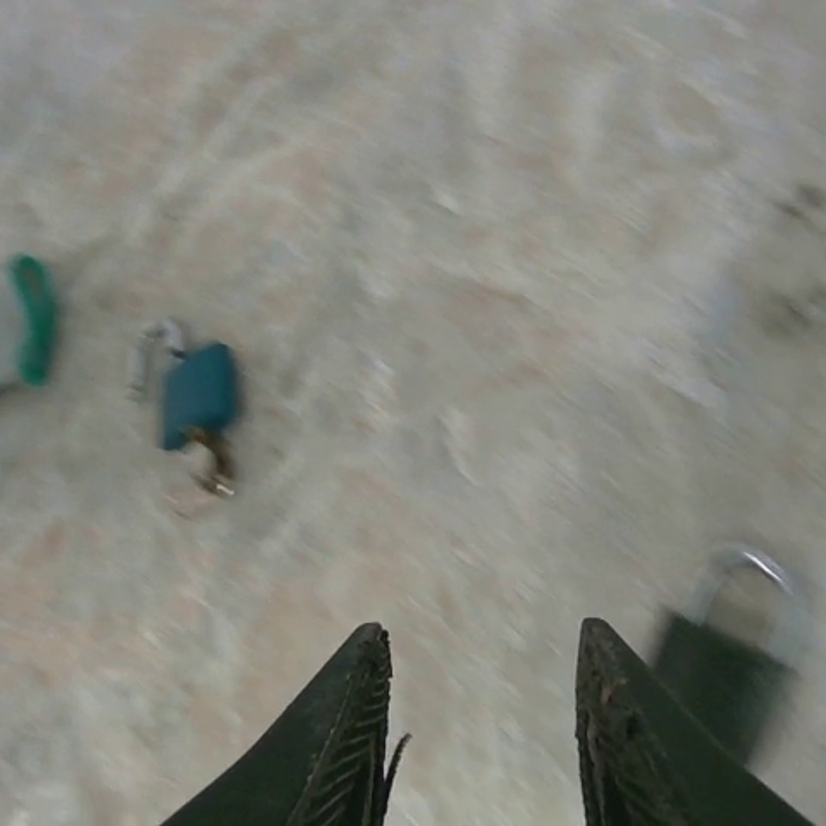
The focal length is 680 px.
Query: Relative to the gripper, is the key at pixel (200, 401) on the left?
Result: yes
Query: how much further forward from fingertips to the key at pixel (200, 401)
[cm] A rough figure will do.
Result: 17 centimetres
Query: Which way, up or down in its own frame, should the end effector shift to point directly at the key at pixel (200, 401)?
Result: down
